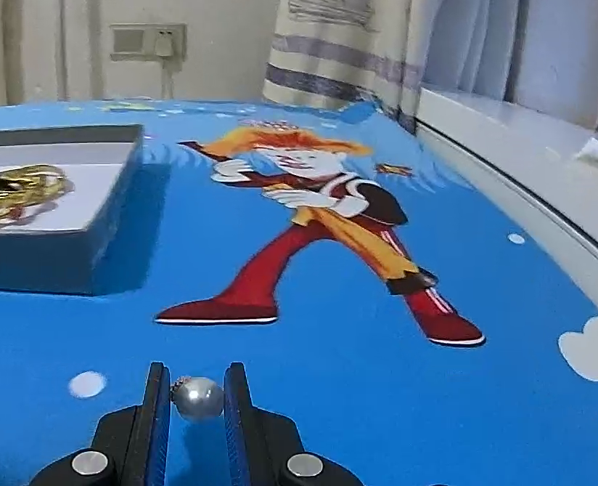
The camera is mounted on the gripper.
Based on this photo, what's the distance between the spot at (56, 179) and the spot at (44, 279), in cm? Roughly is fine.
11 centimeters
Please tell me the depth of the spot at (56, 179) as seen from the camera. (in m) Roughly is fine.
0.26 meters
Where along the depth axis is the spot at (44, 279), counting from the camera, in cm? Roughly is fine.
17 centimeters
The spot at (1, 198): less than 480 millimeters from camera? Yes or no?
Yes
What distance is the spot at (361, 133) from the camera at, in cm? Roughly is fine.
51 centimeters
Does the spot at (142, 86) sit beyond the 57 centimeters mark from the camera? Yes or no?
Yes
